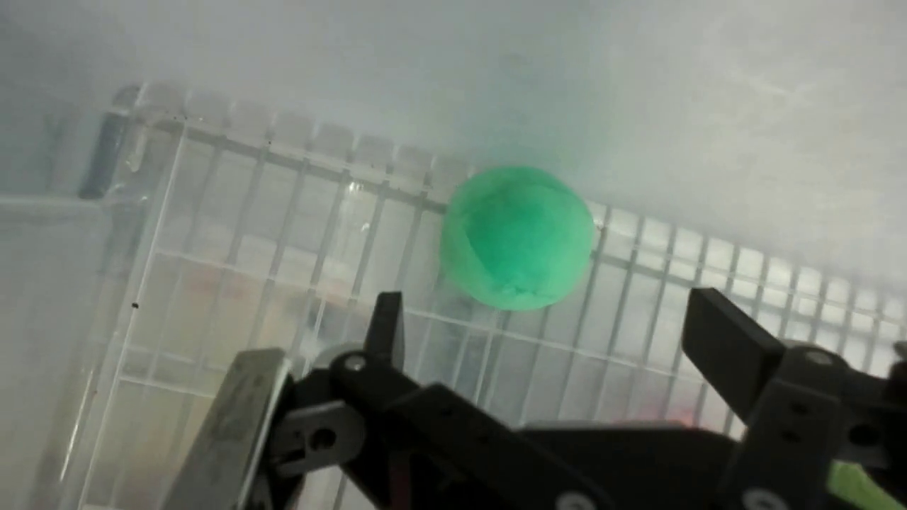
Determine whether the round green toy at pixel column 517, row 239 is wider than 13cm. no
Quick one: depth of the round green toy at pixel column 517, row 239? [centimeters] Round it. 20cm from the camera.
